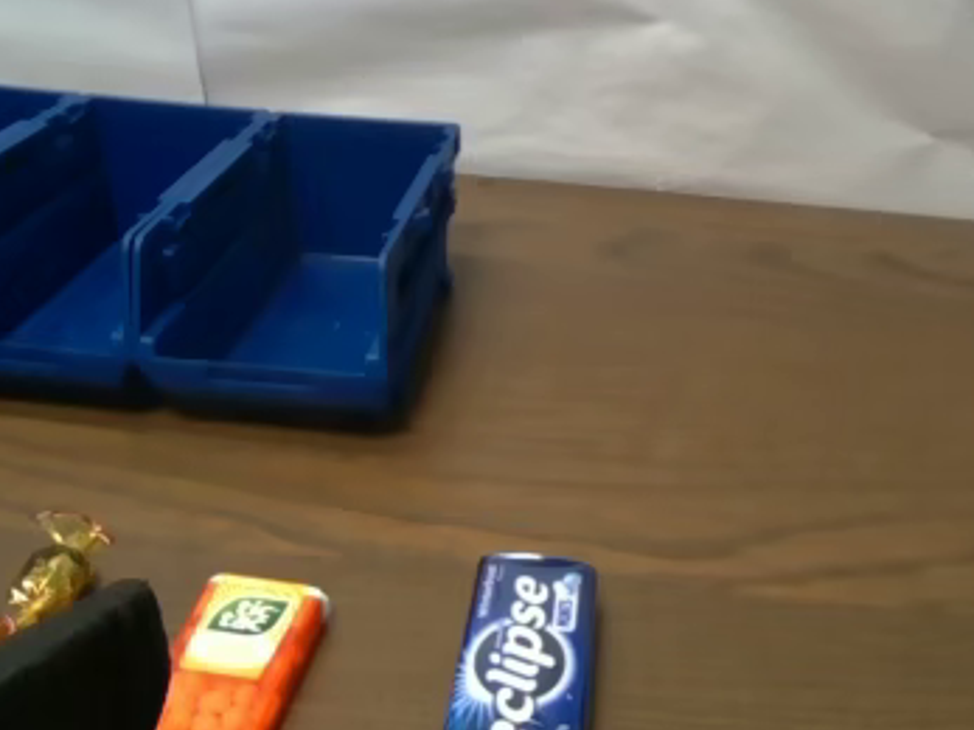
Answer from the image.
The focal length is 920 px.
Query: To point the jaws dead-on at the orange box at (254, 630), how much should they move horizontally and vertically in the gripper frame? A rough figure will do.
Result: Left by 0.11m, then down by 0.14m.
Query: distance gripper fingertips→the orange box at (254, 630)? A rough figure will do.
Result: 0.21m.
